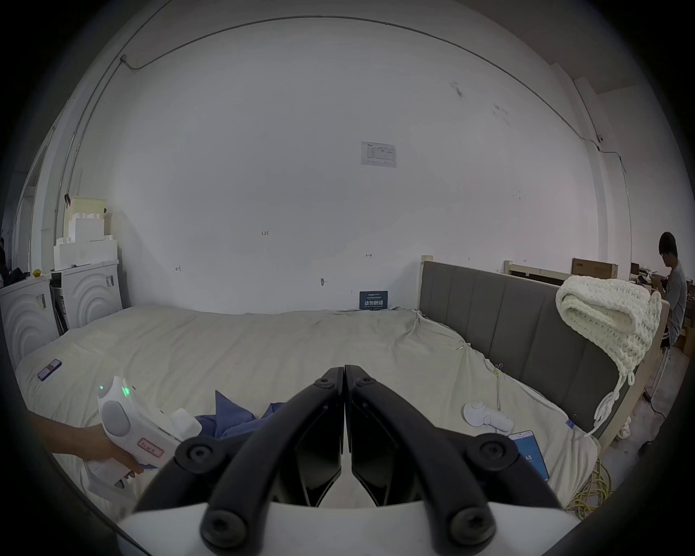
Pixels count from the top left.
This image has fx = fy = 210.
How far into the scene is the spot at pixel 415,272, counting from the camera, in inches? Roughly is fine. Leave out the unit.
50
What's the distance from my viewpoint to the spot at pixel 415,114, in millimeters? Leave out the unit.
1088
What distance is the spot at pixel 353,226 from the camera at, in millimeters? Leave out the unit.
1172
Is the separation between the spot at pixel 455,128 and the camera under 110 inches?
Yes.
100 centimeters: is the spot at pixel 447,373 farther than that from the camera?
No.
